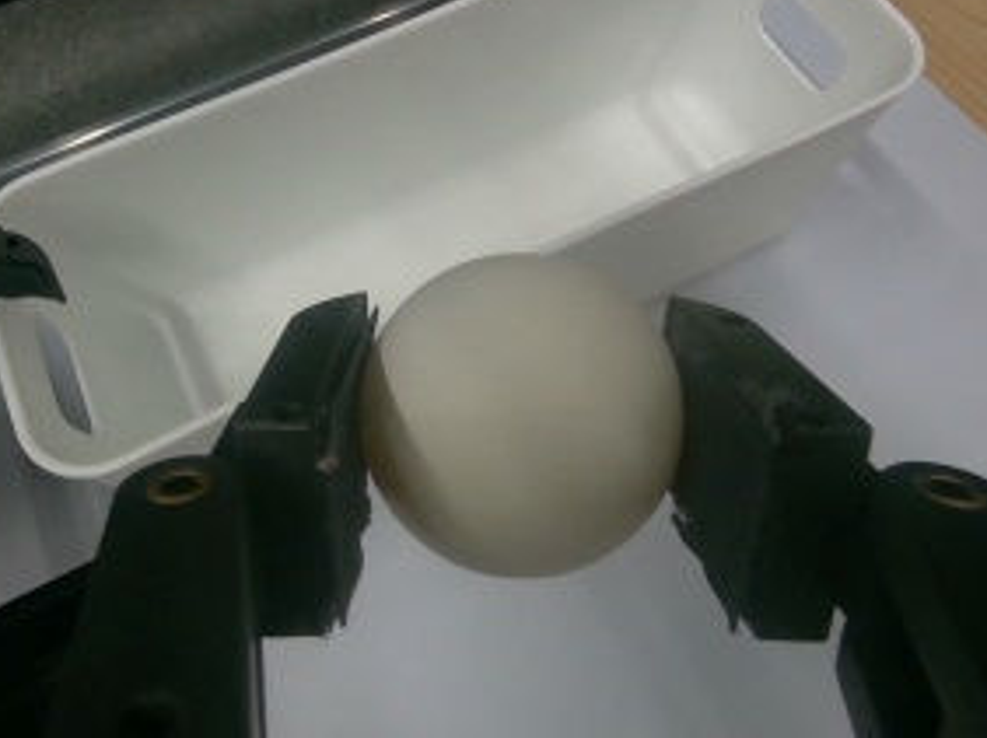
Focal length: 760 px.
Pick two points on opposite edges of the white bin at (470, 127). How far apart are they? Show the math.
Actual size: about 27.7 cm
Edge pixels: (0, 376), (889, 7)
Apparent size = sqrt((889 - 0)^2 + (376 - 7)^2) = 963 px
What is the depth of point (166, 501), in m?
0.068
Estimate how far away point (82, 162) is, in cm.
22.8
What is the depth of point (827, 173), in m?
0.257
